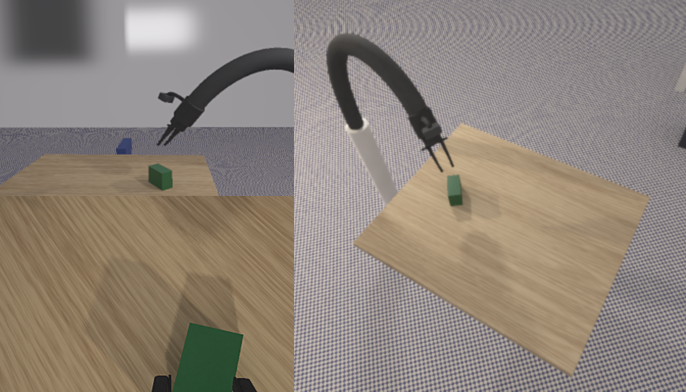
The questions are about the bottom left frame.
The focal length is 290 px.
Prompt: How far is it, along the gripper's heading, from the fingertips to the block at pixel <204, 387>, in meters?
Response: 0.062m

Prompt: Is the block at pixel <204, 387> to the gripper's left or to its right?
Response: right

